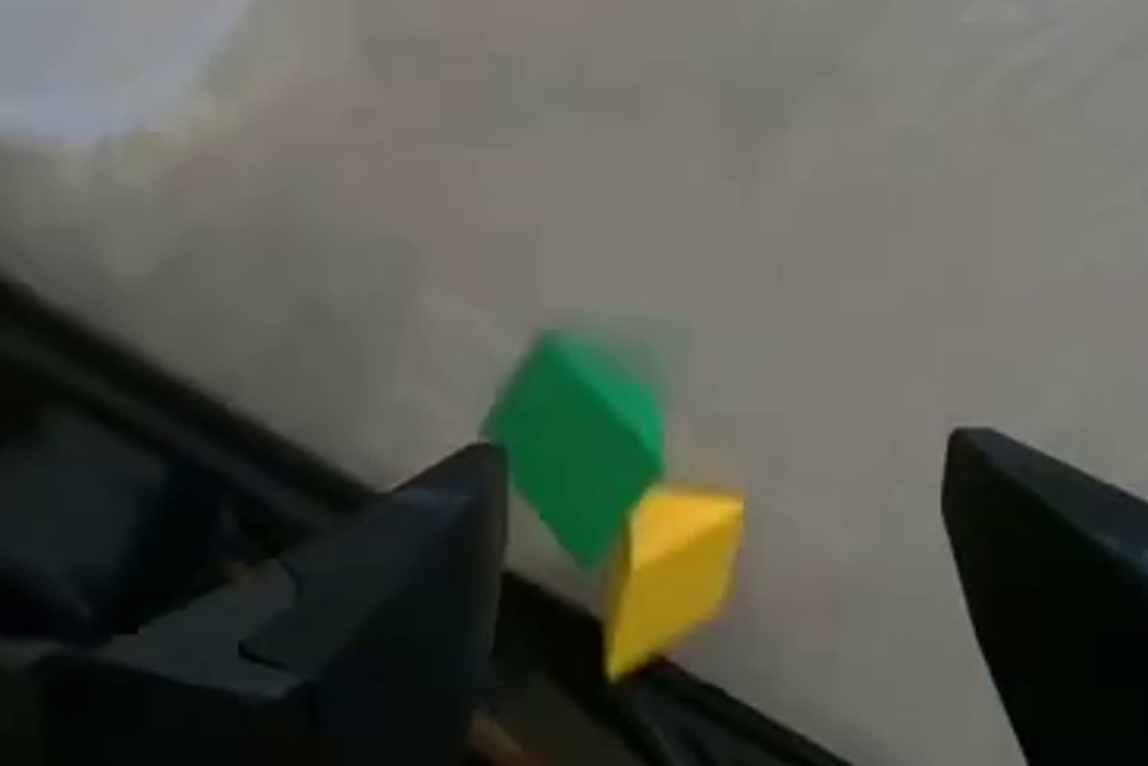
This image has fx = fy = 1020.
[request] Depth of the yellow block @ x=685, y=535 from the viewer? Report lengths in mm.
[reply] About 218 mm.
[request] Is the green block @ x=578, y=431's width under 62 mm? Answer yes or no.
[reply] Yes.
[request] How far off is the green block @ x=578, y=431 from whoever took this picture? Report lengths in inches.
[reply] About 8.4 in.
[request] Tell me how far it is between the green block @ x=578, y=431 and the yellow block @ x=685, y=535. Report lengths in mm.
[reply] About 33 mm.
